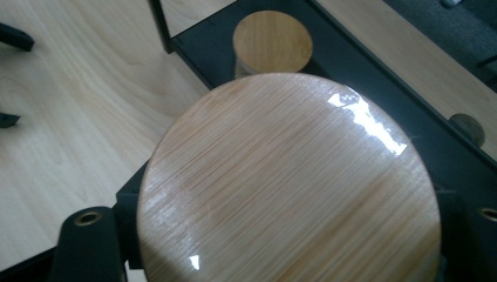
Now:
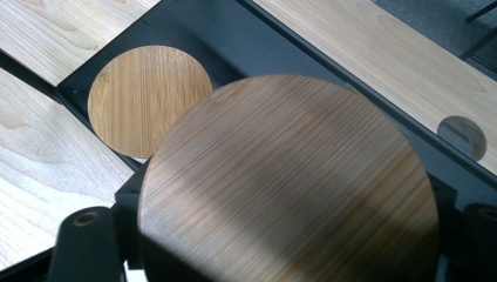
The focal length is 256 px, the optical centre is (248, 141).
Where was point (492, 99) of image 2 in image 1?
[494, 106]
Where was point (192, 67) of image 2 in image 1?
[300, 28]
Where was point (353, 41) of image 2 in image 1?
[390, 46]
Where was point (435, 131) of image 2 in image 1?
[445, 121]
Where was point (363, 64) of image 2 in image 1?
[396, 64]
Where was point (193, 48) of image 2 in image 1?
hidden
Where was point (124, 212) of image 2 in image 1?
on the gripper
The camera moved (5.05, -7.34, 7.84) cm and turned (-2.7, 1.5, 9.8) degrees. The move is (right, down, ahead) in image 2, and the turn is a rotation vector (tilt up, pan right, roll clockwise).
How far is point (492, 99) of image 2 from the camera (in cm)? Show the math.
In image 1: (494, 106)
Lens distortion: small
Without the rotation = (494, 106) rotated by (2.7, -1.5, -9.8) degrees = (474, 54)
Parallax in y = 54 - 99 = -45 px
Pixels from centre = 54 - 141 = -87 px
Depth = (focal length × move down - pixels from centre × move ahead) / parallax = (256 × (-7.34) - (-87) × 7.84) / (-45) = (-1879.04 - (-682.08)) / (-45) = -1196.96 / (-45) = 26.6 cm
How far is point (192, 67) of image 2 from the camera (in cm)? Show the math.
In image 1: (300, 28)
Lens distortion: small
Without the rotation = (300, 28) rotated by (2.7, -1.5, -9.8) degrees = (273, 7)
Parallax in x = 273 - 192 = 81 px
Pixels from centre = 273 - 248 = 25 px
Depth = (focal length × move right - pixels from centre × move ahead) / parallax = (256 × 5.05 - 25 × 7.84) / 81 = (1292.8 - 196) / 81 = 1096.8 / 81 = 13.5 cm
